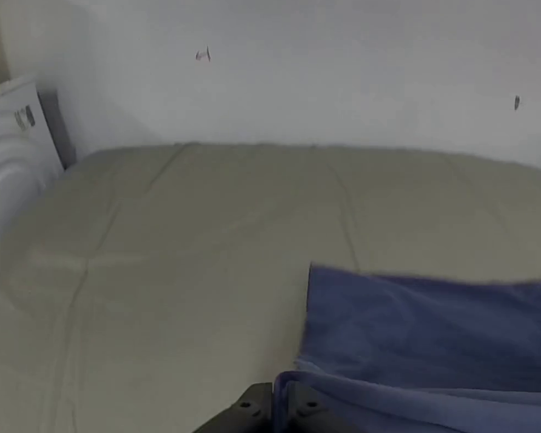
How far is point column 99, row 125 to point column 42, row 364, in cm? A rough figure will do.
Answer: 94
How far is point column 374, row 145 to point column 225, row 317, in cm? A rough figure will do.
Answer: 74
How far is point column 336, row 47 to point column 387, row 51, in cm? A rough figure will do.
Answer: 14
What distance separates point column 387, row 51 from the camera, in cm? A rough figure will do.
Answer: 75
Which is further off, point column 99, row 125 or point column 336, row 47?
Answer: point column 99, row 125
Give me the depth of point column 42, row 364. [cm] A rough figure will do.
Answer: 33
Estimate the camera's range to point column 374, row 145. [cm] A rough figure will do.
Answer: 92
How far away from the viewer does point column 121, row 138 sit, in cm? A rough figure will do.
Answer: 105
